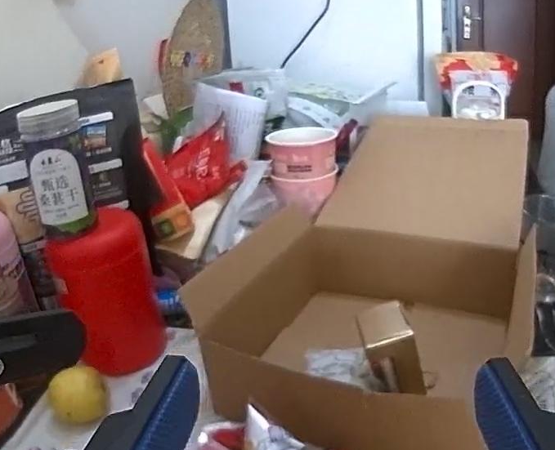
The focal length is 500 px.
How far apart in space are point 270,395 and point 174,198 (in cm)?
28.3

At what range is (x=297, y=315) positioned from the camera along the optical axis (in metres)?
0.553

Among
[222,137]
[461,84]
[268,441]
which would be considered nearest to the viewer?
[268,441]

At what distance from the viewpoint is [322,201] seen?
0.598 metres

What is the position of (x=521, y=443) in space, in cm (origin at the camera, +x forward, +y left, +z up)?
(8.5, -4.7, -4.4)

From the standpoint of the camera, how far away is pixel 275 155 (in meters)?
0.593

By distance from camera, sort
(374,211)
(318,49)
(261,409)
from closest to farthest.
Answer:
(261,409), (374,211), (318,49)

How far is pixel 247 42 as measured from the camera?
114.7cm

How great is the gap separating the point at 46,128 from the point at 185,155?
35.2cm

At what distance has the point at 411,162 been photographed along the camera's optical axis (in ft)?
2.017

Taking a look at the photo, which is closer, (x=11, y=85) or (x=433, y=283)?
(x=433, y=283)

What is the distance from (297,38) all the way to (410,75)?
0.897 feet

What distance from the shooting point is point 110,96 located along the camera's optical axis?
1.739ft

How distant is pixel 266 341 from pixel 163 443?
0.405m

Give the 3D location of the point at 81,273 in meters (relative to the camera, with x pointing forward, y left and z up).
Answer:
(0.432, 0.179, -0.043)

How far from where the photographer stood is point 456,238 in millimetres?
501

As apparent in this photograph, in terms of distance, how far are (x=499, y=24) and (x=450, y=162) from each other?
3.483m

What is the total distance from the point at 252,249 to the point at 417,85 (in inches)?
30.53

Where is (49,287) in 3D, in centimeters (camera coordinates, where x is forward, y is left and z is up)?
(54.8, 27.0, -7.3)

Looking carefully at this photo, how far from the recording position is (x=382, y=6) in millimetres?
1025

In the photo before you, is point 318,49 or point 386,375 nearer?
point 386,375

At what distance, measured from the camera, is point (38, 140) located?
38.8 centimetres

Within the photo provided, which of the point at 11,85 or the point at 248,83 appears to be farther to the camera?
the point at 248,83
